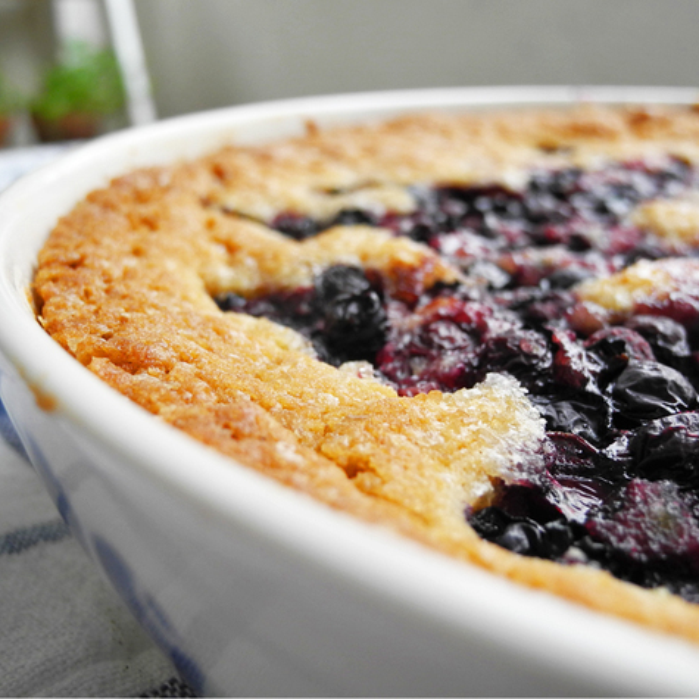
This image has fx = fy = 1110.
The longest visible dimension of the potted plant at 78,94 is 0.6 feet.
